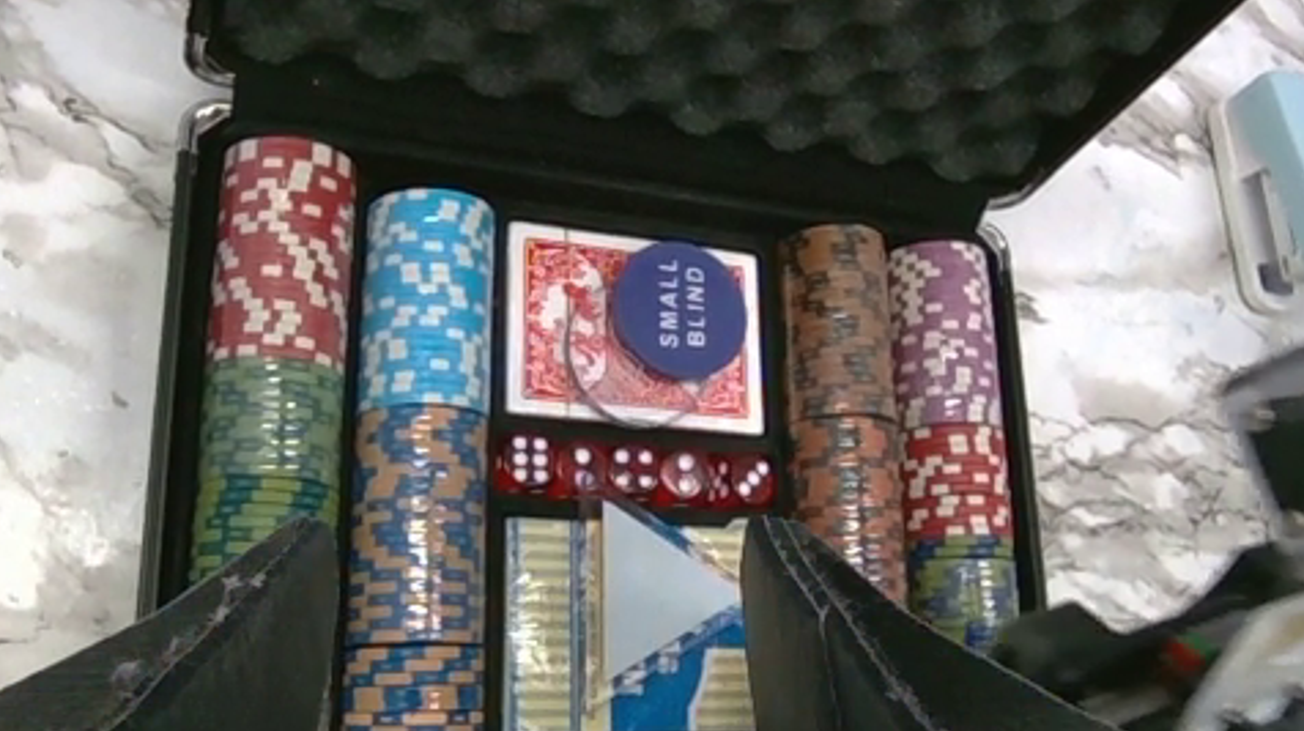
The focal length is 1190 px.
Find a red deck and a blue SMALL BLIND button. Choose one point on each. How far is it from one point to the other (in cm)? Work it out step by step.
Red deck: at (568, 329), depth ≈ 38.7 cm
Blue SMALL BLIND button: at (683, 305), depth ≈ 39.5 cm
Difference in the image plane ≈ 3.9 cm
Depth difference = 39.5 - 38.7 = 0.8 cm
Total distance = √(difference in the image plane² + depth difference²) = √(3.9² + 0.8²) = 4.0 cm
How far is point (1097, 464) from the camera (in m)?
0.483
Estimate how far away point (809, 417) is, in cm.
39.6
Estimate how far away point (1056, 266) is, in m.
0.504
